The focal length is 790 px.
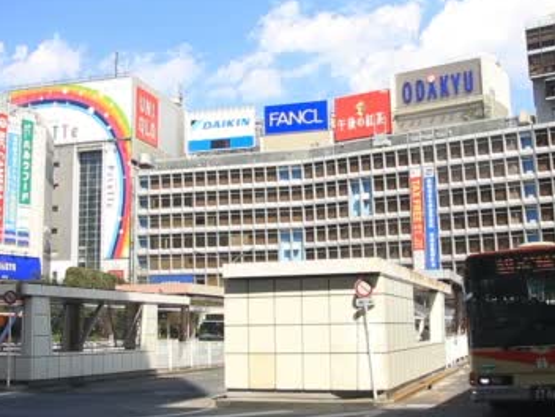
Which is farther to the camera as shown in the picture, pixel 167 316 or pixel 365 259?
pixel 167 316

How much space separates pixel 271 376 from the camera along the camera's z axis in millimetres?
19700

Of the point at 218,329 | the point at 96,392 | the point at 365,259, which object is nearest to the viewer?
the point at 365,259

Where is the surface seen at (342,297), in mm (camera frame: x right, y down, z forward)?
(1576, 2154, 19275)

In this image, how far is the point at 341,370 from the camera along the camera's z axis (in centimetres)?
1916

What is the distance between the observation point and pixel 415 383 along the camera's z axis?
23.1 m

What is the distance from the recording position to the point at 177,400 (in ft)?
70.0

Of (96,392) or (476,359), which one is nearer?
(476,359)

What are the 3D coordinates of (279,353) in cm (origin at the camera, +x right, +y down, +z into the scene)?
(5, 357, 1968)

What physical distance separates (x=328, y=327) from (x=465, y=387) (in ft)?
20.3

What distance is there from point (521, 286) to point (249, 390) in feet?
25.6

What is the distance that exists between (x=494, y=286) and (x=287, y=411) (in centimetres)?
556

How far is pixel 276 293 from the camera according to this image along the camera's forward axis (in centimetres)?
1985

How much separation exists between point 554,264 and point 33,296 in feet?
55.2

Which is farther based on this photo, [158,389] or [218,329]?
[218,329]

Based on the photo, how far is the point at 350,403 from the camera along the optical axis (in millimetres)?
18357

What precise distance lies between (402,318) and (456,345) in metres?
14.9

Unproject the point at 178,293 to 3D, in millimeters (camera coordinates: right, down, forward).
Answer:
(-5756, 4923, 46104)

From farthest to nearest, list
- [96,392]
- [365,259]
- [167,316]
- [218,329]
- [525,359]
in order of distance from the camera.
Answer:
1. [218,329]
2. [167,316]
3. [96,392]
4. [365,259]
5. [525,359]

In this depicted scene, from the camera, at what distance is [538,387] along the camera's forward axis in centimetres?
1435

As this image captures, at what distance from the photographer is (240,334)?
2002cm

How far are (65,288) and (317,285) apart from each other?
11.0 metres

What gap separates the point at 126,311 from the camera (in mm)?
32695
